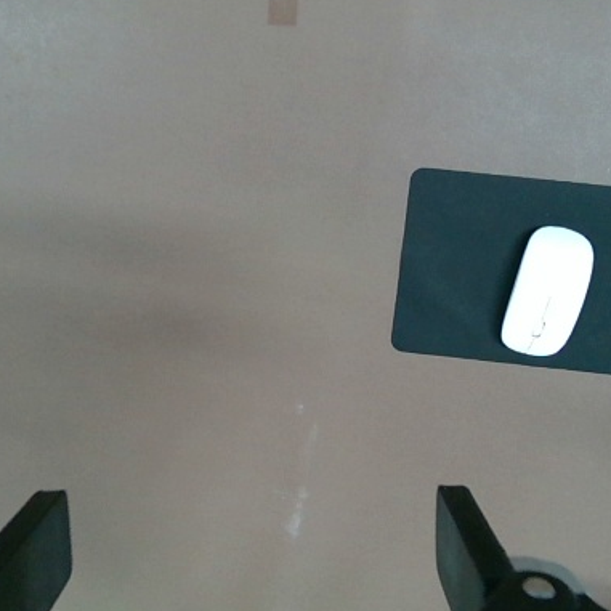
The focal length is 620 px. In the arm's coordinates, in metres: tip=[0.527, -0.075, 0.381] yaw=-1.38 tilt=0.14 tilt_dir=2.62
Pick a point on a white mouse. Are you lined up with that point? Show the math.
White mouse: at (552, 283)
Where the gripper would land: (323, 251)
Gap right in the picture ≈ 0.190 m
Gap up in the picture ≈ -0.023 m
Picture right, in the arm's axes = (cos(yaw), sin(yaw)) = (cos(-1.38), sin(-1.38)) = (0.190, -0.982)
Picture up, in the arm's axes = (-sin(yaw), cos(yaw)) = (0.982, 0.190)
Move = gap right * picture right + gap up * picture up = 0.190 * (0.190, -0.982) + (-0.023) * (0.982, 0.190) = (0.014, -0.191) m
New position = tip + move = (0.527, -0.075) + (0.014, -0.191) = (0.541, -0.266) m
Distance to move = sqrt(0.014^2 + (-0.191)^2) = 0.192 m
Lined up (within 0.02 m)? 0.192 >= 0.02, so no
